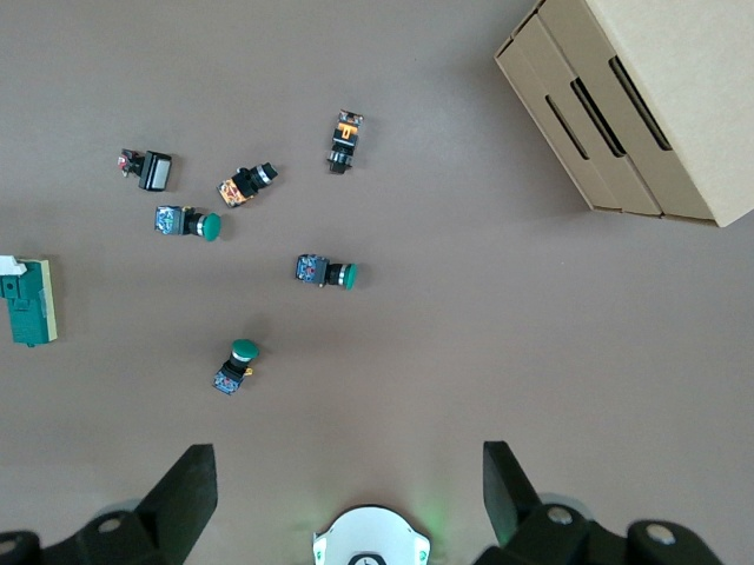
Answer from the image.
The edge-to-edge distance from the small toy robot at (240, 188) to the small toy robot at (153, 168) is 7.2 cm.
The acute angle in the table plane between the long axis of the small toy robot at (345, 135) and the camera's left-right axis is 74°.
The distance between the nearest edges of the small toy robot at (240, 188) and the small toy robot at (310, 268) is 9.8 cm.
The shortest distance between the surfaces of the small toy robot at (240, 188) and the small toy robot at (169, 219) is 2.4 cm.
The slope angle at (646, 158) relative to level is 90°.
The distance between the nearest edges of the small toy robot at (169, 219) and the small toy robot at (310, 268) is 11.4 cm.
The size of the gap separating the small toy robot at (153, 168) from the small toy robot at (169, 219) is 1.9 cm.
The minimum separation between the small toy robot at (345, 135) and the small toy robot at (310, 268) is 11.1 cm.
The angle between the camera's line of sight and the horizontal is 77°.
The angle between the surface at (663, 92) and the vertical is 90°.
